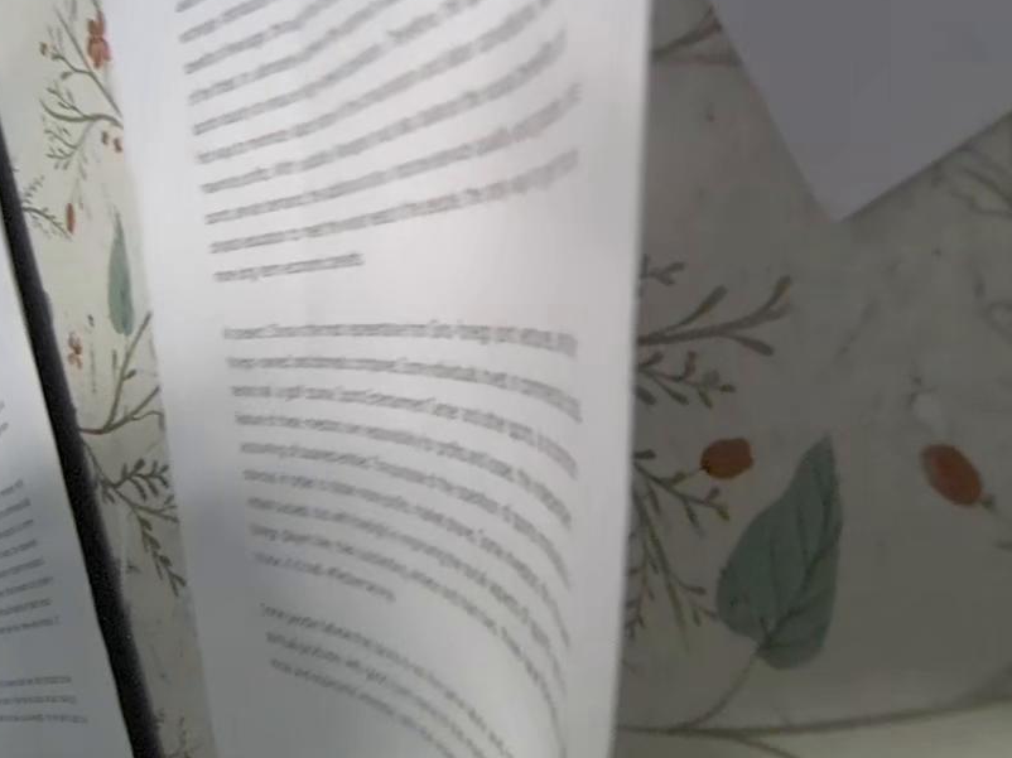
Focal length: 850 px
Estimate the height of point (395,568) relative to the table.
Approximately 0.0 cm
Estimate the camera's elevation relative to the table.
Approximately 10.8 cm
